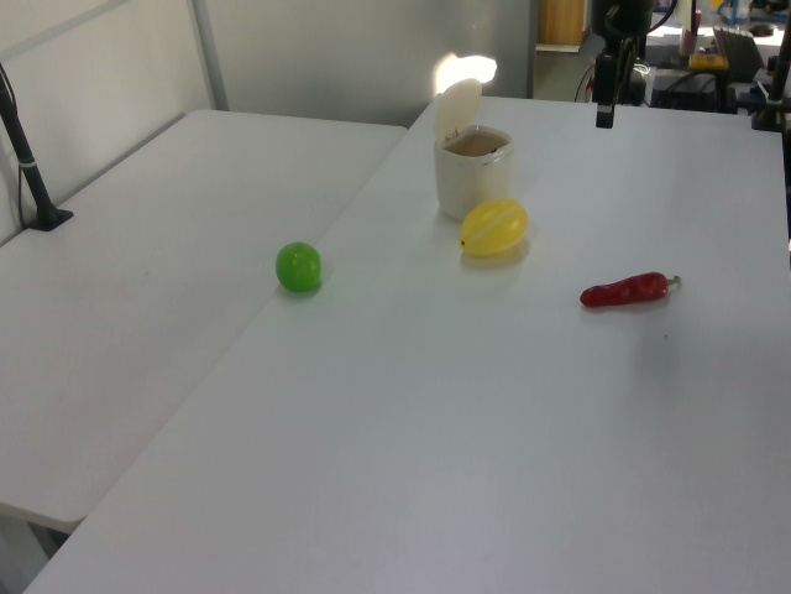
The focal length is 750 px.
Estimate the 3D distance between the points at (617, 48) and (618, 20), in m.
0.04
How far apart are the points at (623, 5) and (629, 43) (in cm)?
7.9
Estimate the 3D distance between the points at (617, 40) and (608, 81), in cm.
5.1
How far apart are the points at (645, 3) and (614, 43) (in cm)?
5.7
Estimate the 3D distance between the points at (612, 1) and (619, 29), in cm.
3.3
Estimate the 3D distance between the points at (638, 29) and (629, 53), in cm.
3.7
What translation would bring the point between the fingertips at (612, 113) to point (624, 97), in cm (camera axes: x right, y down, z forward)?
2.4, -2.8, 2.4
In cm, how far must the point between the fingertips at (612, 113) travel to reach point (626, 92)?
4.6
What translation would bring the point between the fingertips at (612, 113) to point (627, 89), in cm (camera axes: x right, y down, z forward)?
2.5, -3.7, 1.6
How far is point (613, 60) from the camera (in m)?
0.93
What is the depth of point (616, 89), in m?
0.96
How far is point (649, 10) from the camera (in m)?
0.92
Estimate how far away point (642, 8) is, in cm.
91.3
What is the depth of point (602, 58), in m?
0.93
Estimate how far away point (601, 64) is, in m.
0.93
